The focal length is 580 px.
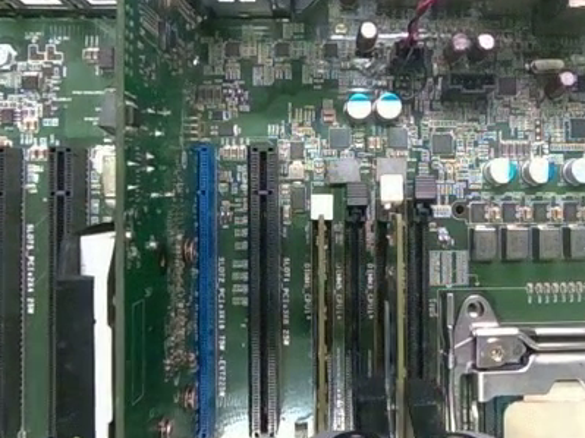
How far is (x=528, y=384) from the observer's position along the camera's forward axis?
0.179 m

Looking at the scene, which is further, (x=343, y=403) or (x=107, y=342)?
(x=343, y=403)

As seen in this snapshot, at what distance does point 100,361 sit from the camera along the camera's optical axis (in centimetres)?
12.3

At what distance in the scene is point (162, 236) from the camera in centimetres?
14.4

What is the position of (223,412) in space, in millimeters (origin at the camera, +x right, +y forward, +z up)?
(-21, 193, -61)

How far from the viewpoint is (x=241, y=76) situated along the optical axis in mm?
189

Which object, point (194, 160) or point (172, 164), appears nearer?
point (172, 164)

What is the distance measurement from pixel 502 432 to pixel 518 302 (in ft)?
0.135

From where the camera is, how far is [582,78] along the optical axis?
18.1 cm

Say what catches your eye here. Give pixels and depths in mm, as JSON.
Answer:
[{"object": "processor socket", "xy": [566, 385], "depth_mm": 179}, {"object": "motherboard", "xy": [538, 100], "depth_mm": 182}]

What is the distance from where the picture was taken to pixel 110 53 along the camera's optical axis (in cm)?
19.2

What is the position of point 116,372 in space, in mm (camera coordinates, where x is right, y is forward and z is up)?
(-35, 122, -30)

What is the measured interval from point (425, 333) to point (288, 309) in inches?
1.75

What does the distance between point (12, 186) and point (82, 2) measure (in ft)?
0.201

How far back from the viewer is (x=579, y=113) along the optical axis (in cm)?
18.1

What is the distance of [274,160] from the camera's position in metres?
0.182

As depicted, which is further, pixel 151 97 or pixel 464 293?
pixel 464 293

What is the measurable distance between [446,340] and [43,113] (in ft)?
0.487
